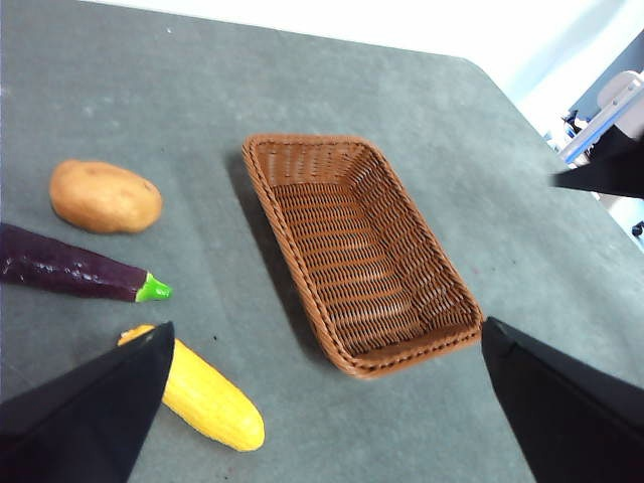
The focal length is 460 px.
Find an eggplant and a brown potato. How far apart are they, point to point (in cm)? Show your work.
Eggplant: pixel (34, 261), depth ≈ 35.9 cm
Brown potato: pixel (99, 196), depth ≈ 39.6 cm
Gap in the image plane ≈ 6.3 cm
Depth gap = 39.6 - 35.9 = 3.7 cm
Distance = sqrt(gap in the image plane^2 + depth gap^2) = sqrt(6.3^2 + 3.7^2) = 7.3 cm
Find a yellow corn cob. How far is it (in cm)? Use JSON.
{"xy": [199, 394], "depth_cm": 34.3}
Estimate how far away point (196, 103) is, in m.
0.604
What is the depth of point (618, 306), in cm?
72.5
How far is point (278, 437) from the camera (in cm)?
38.7
